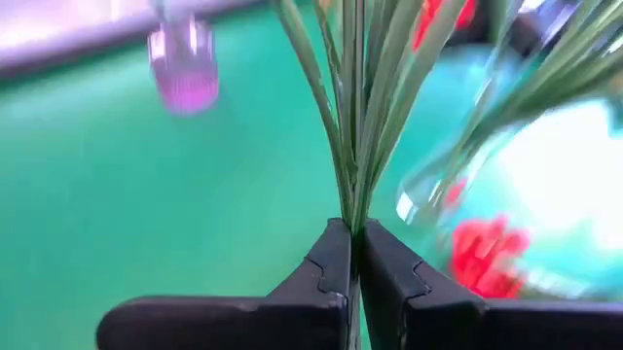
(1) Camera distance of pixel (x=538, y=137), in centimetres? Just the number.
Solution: 44.2
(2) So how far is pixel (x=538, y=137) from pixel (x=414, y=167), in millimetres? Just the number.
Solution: 213
